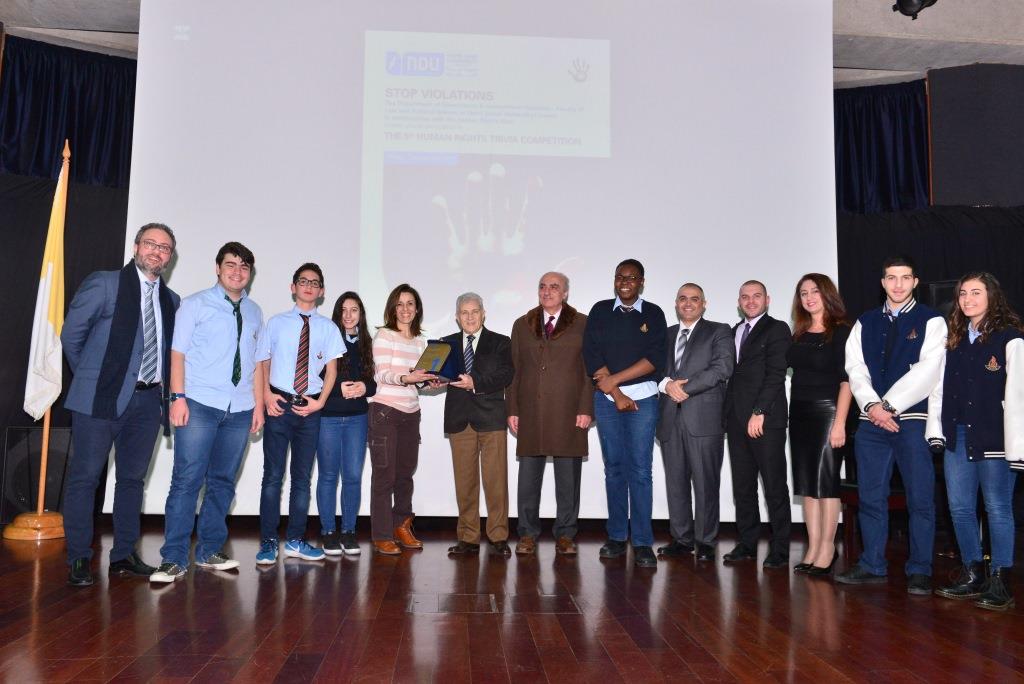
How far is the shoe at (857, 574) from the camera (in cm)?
434.2
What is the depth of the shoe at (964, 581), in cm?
419.8
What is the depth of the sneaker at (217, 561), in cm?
451.4
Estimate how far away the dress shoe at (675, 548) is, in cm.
537.8
